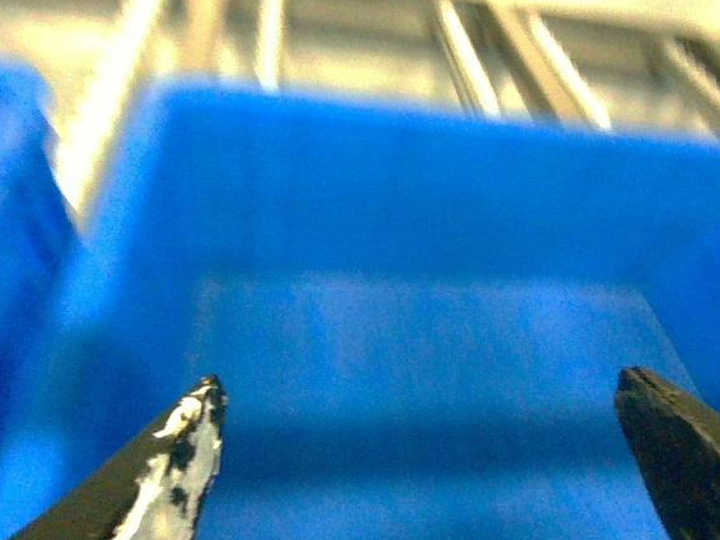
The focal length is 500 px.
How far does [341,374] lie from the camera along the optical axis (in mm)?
357

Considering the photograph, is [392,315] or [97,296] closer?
[97,296]

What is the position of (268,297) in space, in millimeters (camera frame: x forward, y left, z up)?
(377, 69, -21)

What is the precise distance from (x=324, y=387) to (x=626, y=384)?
269 mm

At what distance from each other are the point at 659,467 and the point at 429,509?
253 millimetres

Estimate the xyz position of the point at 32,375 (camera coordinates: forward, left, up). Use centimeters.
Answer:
(15.5, 10.0, -3.3)

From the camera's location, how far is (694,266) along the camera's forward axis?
40.0 cm

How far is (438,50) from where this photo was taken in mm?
867

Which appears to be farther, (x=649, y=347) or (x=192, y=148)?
(x=649, y=347)

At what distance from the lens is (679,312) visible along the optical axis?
0.414 meters

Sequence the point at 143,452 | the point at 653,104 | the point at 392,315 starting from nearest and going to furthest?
the point at 143,452
the point at 392,315
the point at 653,104

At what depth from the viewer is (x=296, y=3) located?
2.711 ft

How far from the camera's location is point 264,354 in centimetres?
35.2

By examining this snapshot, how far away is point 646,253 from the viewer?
0.407 meters

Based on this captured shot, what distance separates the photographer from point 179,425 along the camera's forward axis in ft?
0.263

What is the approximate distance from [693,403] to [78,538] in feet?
0.308

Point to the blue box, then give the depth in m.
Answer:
[382,204], 0.339 m

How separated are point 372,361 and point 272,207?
0.132 m
